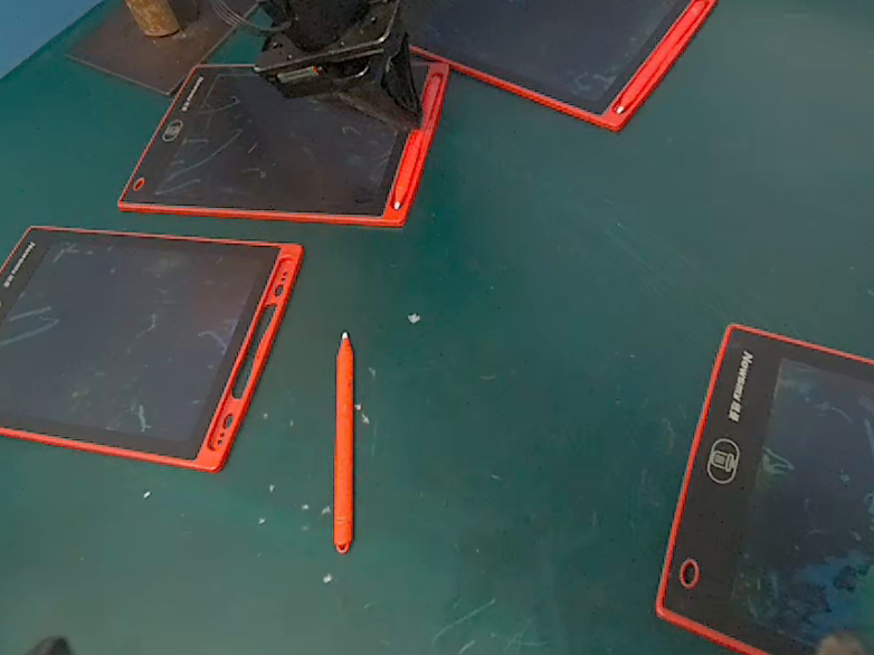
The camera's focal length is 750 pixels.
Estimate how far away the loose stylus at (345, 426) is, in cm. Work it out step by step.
Actual size ~ 11.8 cm
Edges: (343, 553), (347, 332)
Apparent size = sqrt((347 - 343)**2 + (553 - 332)**2) = 221 px
Depth = focal length * actual size / apparent size = 750 * 11.8 / 221 = 40.0 cm
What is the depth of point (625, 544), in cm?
34.9
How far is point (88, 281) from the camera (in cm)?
51.4
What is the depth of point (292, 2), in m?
0.40
